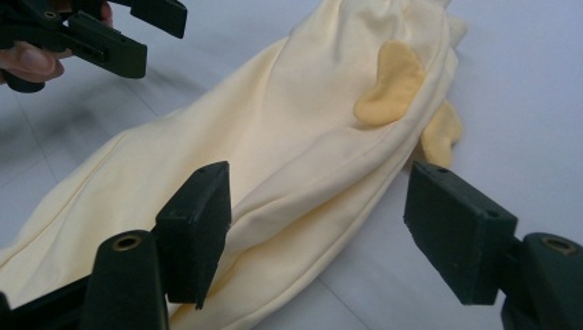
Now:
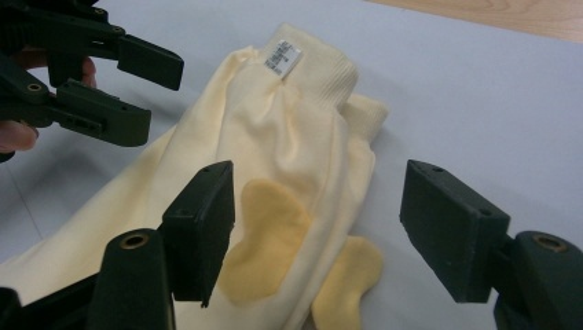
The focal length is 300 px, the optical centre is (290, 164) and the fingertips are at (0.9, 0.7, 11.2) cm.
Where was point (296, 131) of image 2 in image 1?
[411, 23]
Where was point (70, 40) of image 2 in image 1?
out of view
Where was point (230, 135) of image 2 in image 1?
[352, 29]
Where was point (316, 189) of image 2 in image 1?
[429, 56]
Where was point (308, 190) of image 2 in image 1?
[422, 56]
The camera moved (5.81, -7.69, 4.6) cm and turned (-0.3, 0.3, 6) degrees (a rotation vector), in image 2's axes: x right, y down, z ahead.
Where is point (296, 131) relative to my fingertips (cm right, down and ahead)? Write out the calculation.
In image 1: (411, 23)
Lens distortion: small
With the camera's turn undone = (411, 23) rotated by (0.3, -0.3, -6) degrees = (394, 10)
Disparity in y = 10 - 131 = -121 px
Pixels from centre = 10 - 164 = -154 px
Depth = (focal length · move down - pixels from centre · move ahead) / disparity = (300 · (-7.69) - (-154) · 4.6) / (-121) = (-2307 - (-708.4)) / (-121) = -1598.6 / (-121) = 13.2 cm
Right of the camera = (x - centre x) · depth / focal length = (296 - 290) · 13.2 / 300 = 0.3 cm
Down from the camera = (y - centre y) · depth / focal length = (131 - 164) · 13.2 / 300 = -1.5 cm
From the fingertips = (right, down, depth) - fingertips = (0.3, -1.5, 13.2) - (0.9, 0.7, 11.2) = (-0.6, -2.2, 2.0) cm
Would the fingertips close on that exact spot? no
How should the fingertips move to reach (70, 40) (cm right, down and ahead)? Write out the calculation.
In image 1: out of view, so can't triangulate
Depth by eye ≈ 18.2 cm
Right of the camera ≈ -13.5 cm
Down from the camera ≈ -7.6 cm
From the fingertips = (right, down, depth) - fingertips = (-13.5, -7.6, 18.2) - (0.9, 0.7, 11.2) = (-14.4, -8.3, 7.0) cm
Would the fingertips close on that exact spot? no
